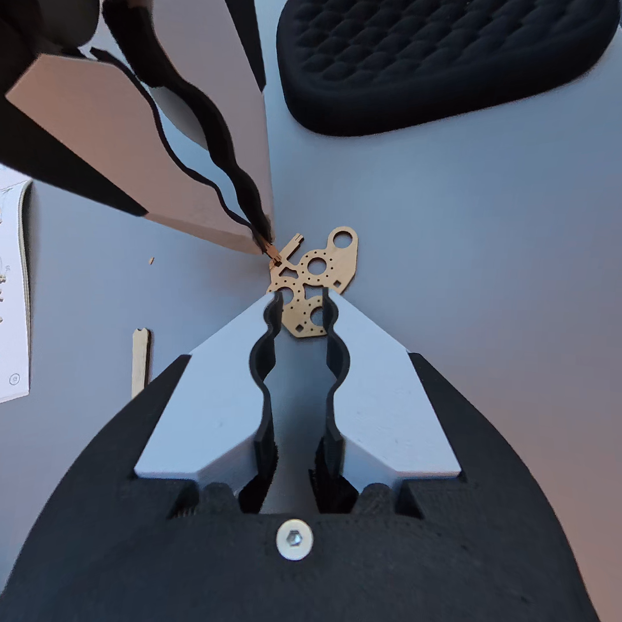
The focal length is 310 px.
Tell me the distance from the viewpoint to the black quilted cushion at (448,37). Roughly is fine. Roughly 0.18 metres from the viewpoint.
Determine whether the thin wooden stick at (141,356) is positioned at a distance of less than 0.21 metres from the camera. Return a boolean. True
